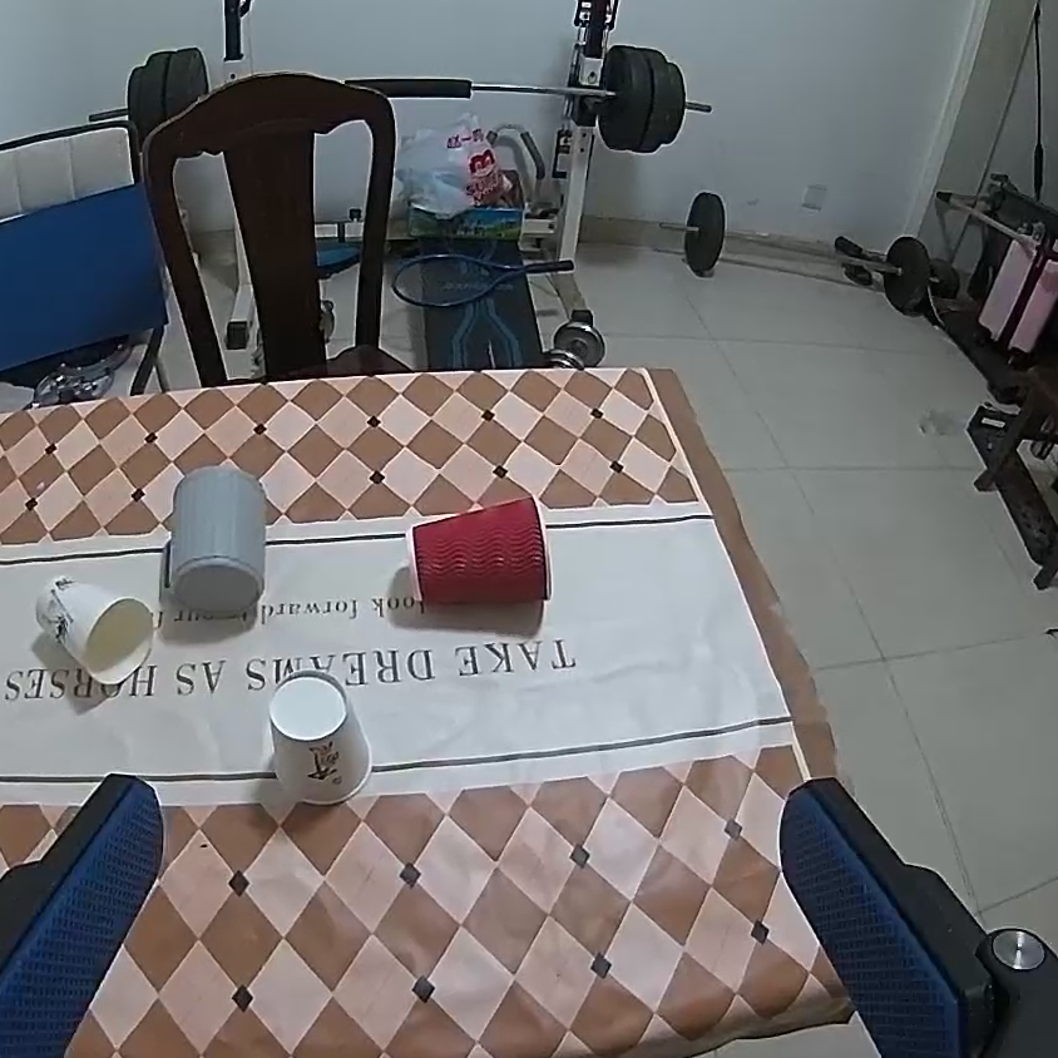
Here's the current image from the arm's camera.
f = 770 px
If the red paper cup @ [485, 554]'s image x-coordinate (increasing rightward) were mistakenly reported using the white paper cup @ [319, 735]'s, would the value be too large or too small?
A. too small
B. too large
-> A.
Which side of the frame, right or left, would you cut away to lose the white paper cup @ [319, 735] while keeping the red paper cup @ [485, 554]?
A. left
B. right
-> A.
